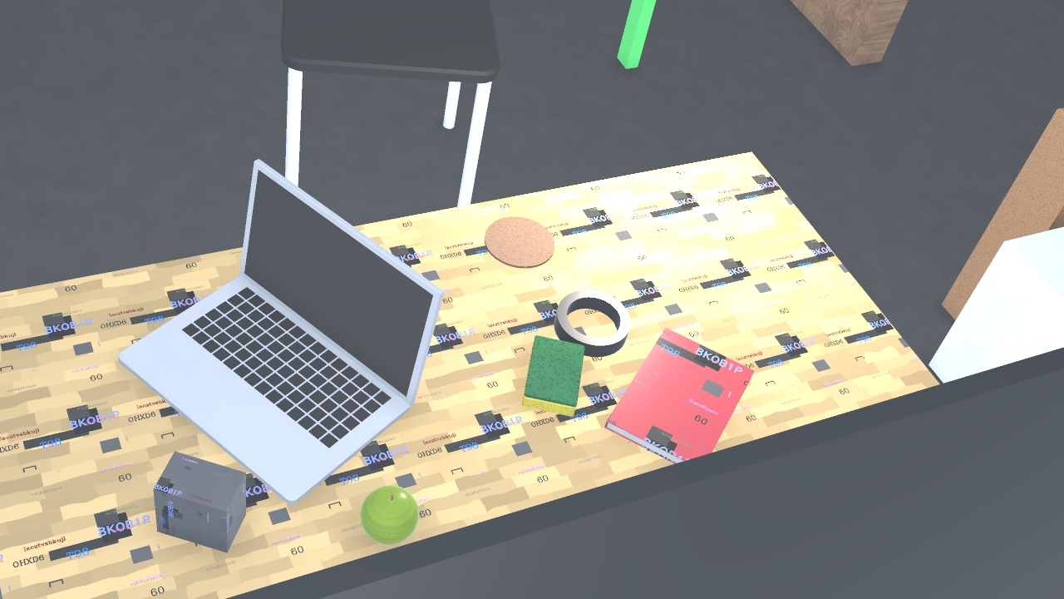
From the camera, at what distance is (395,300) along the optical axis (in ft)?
4.936

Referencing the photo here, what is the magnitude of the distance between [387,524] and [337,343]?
0.989 ft

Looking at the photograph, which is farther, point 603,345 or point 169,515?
point 603,345

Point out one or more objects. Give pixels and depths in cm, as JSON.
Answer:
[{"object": "box", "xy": [200, 502], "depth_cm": 134.0}]

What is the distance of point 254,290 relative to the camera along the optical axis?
65.33 inches

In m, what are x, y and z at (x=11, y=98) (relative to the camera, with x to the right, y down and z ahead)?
(-1.215, -0.468, 2.888)

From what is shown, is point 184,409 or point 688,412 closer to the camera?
point 184,409

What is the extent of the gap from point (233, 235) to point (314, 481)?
134.4cm

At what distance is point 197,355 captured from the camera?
1.569m

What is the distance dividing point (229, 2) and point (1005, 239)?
6.685ft

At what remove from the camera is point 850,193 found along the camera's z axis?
3.168m

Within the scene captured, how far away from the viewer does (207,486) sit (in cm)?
135.5

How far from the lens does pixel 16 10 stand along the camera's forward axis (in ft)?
10.217

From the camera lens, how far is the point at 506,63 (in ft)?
10.843

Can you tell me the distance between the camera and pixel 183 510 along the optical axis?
1.357m

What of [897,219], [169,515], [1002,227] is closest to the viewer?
[169,515]

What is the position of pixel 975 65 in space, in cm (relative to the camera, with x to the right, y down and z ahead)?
(132.2, -69.7, 369.0)

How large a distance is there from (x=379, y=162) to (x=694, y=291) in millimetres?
1320
